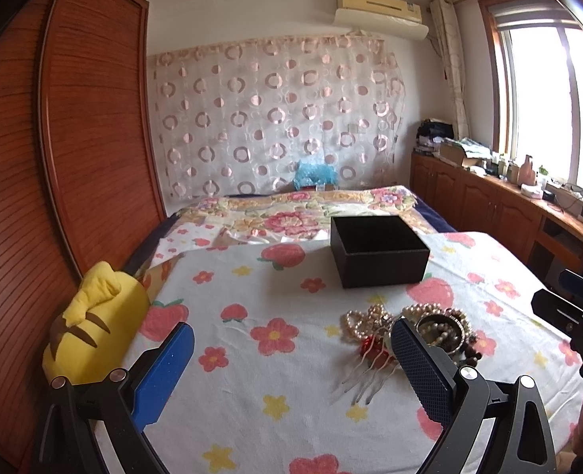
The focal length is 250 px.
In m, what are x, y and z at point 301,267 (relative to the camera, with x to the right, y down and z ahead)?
(0.015, 0.048, 0.384)

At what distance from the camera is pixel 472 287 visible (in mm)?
301

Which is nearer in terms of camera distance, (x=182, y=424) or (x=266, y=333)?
(x=182, y=424)

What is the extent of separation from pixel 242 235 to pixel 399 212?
863mm

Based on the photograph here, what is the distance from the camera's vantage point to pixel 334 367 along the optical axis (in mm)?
219

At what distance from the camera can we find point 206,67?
1.66m

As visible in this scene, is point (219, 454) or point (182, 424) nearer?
point (219, 454)

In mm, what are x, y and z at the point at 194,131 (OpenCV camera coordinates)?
(-856, -952, 1911)

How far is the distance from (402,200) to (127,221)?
1483 millimetres

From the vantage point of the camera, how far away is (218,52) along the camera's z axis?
63.46 inches

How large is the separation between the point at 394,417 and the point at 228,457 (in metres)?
0.15

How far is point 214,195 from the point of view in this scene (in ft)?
7.20

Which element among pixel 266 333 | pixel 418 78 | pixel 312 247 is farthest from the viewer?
pixel 418 78

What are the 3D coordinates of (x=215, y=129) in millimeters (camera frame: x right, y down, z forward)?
(-657, -949, 1928)

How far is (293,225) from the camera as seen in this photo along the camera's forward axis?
1196mm

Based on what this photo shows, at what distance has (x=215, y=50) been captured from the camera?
1598 millimetres

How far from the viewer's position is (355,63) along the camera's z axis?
67.50 inches

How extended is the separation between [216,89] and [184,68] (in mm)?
393

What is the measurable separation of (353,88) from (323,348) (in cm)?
219.7

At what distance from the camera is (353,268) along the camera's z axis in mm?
312

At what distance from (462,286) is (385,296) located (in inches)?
5.46

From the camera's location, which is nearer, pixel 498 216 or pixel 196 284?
pixel 196 284

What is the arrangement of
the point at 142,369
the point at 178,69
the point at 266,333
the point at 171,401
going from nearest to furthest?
1. the point at 142,369
2. the point at 171,401
3. the point at 266,333
4. the point at 178,69
